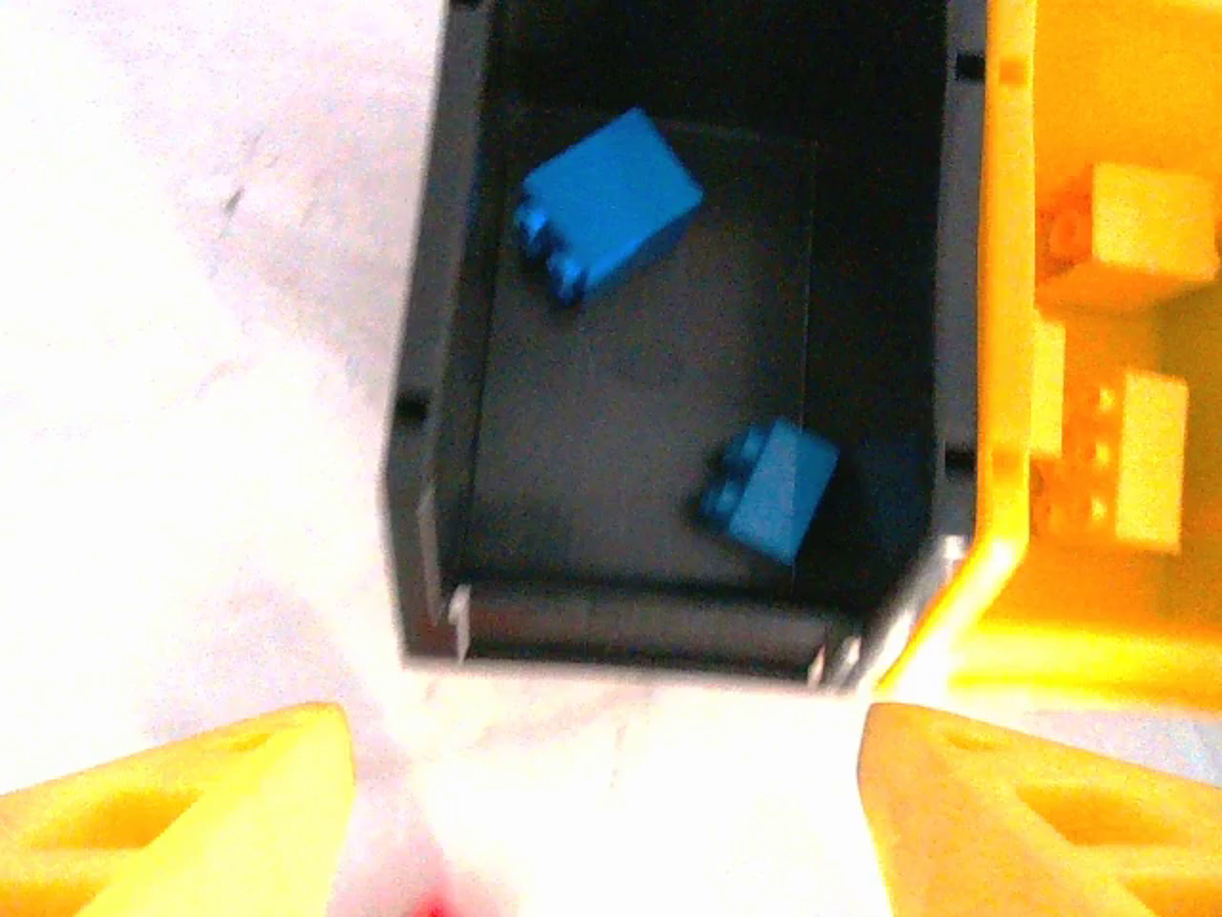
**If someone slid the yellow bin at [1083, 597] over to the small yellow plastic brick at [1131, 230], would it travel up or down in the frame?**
up

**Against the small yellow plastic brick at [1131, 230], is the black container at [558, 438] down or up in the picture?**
down

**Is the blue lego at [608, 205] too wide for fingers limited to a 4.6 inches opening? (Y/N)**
N

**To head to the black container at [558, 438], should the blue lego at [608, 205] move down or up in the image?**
down

